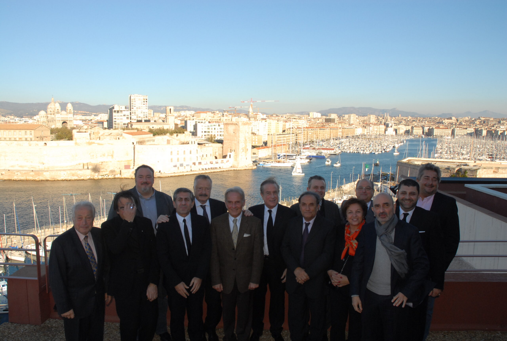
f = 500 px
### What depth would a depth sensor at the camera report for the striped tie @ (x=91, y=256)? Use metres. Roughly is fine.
4.9

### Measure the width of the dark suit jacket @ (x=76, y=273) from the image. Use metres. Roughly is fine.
0.5

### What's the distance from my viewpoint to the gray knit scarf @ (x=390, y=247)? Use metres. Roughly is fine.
4.5

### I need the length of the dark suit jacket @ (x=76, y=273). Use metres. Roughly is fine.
0.9

